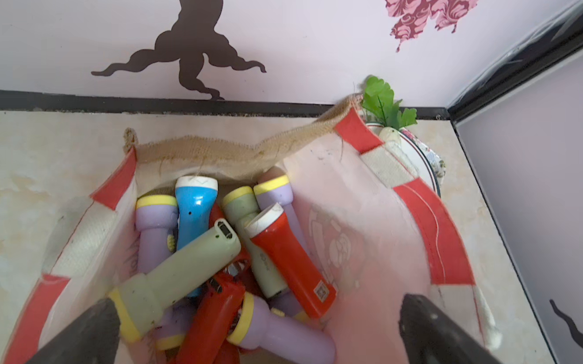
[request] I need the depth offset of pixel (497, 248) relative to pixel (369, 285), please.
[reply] about 309 mm
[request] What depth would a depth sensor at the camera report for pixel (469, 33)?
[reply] about 535 mm
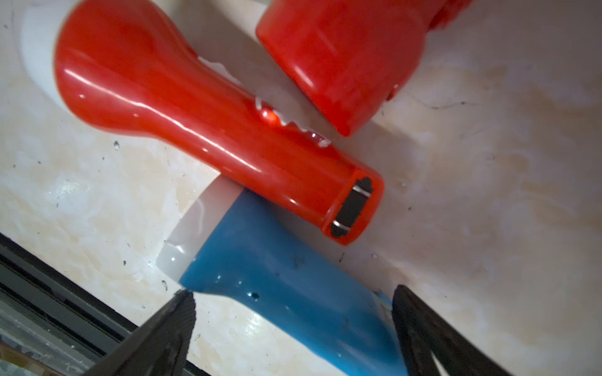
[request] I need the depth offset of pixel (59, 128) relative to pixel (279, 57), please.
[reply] about 62 mm
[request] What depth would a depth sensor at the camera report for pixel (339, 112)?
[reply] about 62 mm
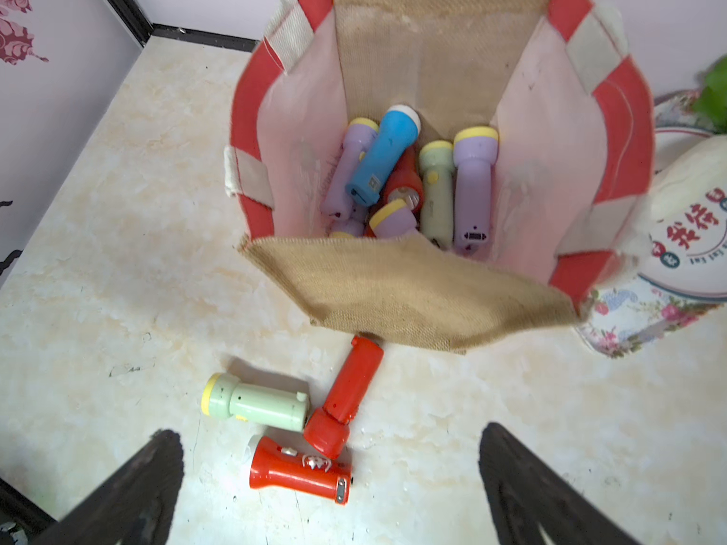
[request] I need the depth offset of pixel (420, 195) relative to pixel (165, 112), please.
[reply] about -145 mm
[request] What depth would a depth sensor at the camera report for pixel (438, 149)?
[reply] about 388 mm
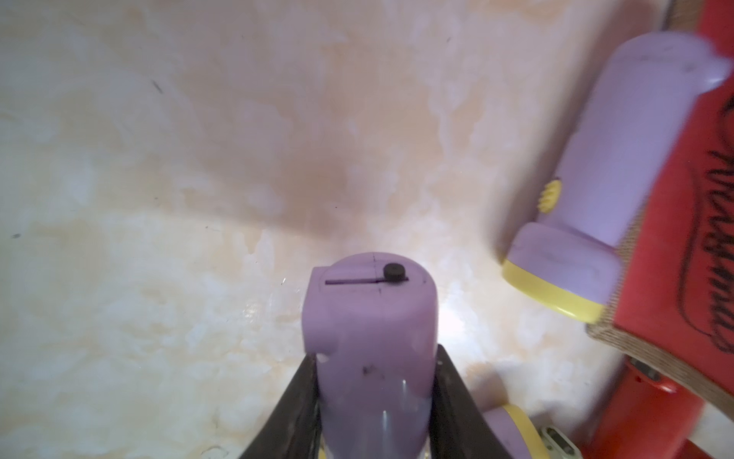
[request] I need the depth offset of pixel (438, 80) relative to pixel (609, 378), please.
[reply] about -77 mm
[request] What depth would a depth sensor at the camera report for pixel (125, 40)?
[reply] about 98 mm
